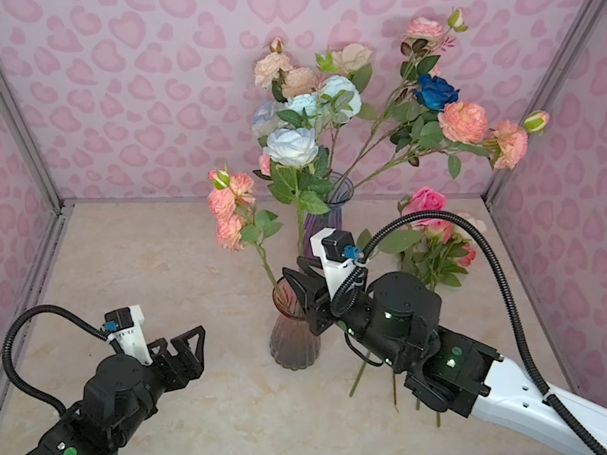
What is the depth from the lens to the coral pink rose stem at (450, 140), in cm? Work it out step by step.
Physical size: about 12.2 cm
Edges: (446, 103), (453, 177)
Size in the image = sqrt((453 - 446)^2 + (177 - 103)^2) = 74 px
Focal length: about 460 px
Depth = focal length * physical size / size in the image = 460 * 12.2 / 74 = 75.8 cm
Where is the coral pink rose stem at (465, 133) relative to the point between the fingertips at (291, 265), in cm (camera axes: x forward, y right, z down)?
1.4, 26.6, -20.0
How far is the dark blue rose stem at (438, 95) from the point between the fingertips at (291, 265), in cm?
37.7
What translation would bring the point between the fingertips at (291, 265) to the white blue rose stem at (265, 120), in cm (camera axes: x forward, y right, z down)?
14.7, -3.4, -25.4
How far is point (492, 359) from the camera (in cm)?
50.8
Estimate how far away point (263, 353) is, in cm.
95.5
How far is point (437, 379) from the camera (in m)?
0.506
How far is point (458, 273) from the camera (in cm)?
105.8
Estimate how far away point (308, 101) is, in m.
0.727
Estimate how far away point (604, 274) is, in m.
0.892
